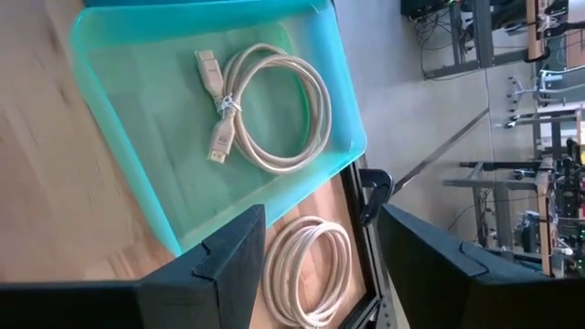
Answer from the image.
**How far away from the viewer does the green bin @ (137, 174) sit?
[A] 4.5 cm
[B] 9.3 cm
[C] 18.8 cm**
[C] 18.8 cm

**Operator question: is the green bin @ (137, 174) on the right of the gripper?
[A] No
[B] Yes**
[A] No

